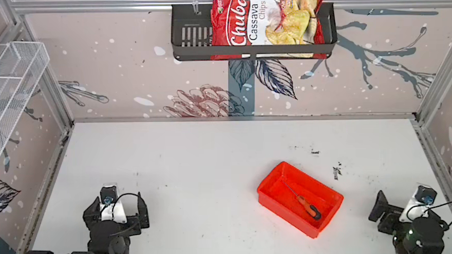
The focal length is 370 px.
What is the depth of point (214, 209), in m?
1.016
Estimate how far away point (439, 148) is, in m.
1.194
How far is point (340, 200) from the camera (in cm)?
96.7
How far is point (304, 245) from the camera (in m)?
0.949
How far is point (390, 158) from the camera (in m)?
1.130
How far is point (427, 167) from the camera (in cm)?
111.5
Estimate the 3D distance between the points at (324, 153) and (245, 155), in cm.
24.3
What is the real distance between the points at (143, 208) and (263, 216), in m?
0.333
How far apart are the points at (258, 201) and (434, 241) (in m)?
0.446
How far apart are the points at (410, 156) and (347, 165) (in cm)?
20.5
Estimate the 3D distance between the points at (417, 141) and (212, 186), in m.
0.666
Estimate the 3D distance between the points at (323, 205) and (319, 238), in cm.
9.7
